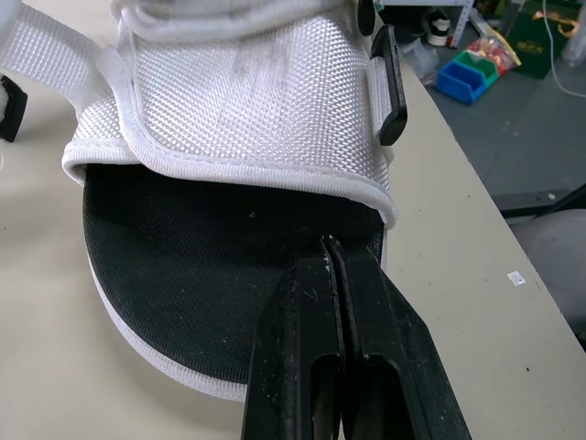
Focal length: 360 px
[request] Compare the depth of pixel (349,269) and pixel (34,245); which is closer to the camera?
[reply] pixel (349,269)
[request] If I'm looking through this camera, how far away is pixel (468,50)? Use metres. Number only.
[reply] 1.183
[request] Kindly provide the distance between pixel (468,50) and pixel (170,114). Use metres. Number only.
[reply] 1.355
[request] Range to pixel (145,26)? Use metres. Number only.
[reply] 0.113
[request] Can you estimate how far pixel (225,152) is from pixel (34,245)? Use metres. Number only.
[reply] 0.086
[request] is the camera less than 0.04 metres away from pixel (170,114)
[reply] No.
